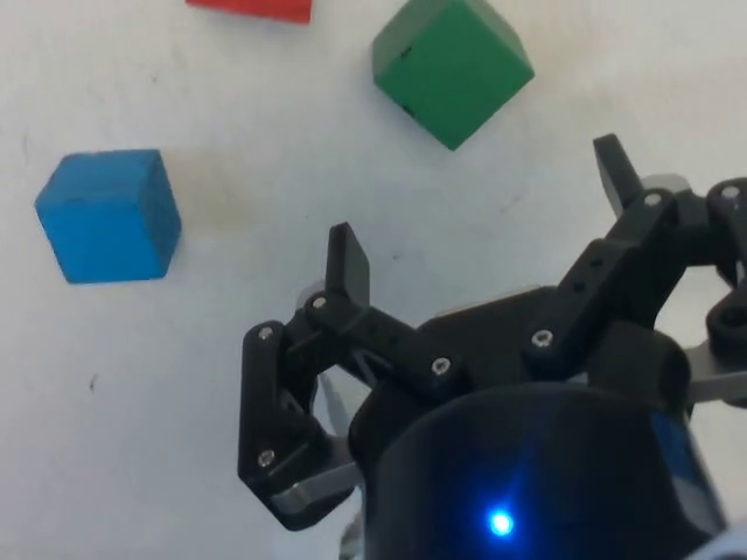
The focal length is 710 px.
How wide is the blue block at 109,215, so I know how far to open the claw?
(A) 1.3 inches
(B) 2.8 inches
(C) 0.6 inches
(B) 2.8 inches
Tell me how far into the scene the blue block at 109,215 sits, measured from the camera.
(A) 23.7 inches
(B) 13.5 inches
(B) 13.5 inches
Based on this photo, what's the distance between the green block at 454,69 and the blue block at 109,215?
(A) 14.8 inches
(B) 6.9 inches
(C) 31.8 inches
(B) 6.9 inches
